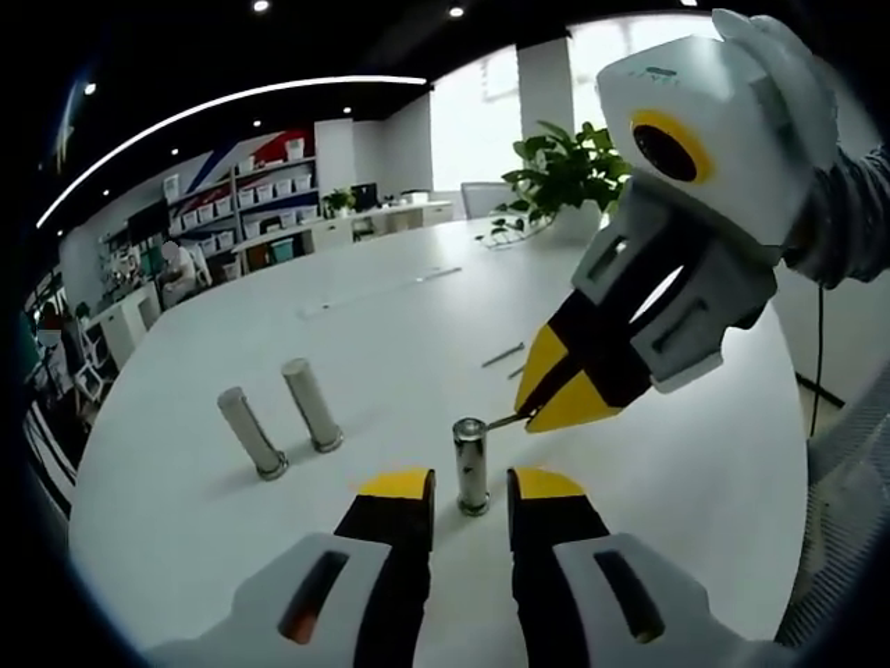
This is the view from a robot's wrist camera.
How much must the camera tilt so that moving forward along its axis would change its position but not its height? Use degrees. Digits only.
28

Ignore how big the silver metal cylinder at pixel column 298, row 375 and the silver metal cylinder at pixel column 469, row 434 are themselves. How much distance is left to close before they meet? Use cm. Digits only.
9

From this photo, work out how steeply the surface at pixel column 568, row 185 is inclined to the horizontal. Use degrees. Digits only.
73

